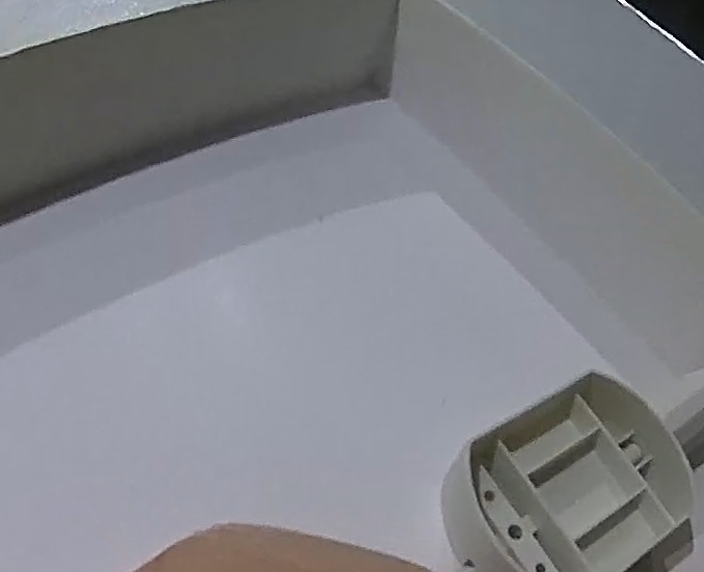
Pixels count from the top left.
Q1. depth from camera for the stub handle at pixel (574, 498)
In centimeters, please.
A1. 18.6 centimeters

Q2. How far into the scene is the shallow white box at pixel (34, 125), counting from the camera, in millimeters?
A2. 209 millimeters

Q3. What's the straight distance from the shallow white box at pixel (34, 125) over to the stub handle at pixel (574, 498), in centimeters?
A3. 18.0 centimeters

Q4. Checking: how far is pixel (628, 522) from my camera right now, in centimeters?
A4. 18.3 centimeters

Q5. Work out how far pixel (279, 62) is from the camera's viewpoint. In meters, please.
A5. 0.261 meters

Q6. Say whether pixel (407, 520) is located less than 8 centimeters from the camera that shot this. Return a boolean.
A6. False

